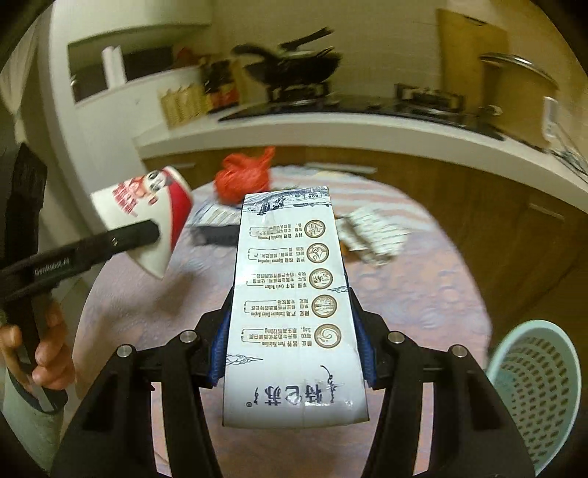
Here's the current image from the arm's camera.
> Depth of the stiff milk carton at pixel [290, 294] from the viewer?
The stiff milk carton at pixel [290, 294] sits about 9.7 centimeters away.
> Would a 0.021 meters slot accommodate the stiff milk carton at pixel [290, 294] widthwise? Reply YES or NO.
NO.
